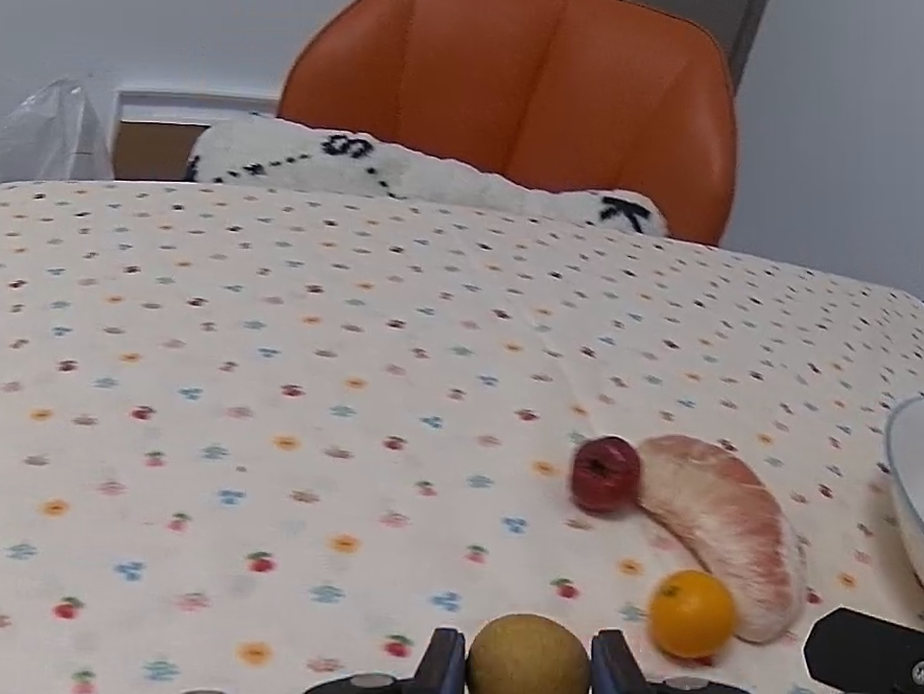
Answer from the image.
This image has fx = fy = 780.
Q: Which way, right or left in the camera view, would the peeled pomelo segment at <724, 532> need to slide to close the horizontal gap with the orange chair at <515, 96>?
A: left
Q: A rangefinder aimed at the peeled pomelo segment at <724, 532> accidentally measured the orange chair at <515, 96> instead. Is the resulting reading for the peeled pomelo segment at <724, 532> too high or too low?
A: too high
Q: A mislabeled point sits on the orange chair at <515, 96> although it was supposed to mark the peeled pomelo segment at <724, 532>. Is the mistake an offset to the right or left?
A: left
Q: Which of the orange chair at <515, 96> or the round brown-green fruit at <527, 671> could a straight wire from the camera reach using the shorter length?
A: the round brown-green fruit
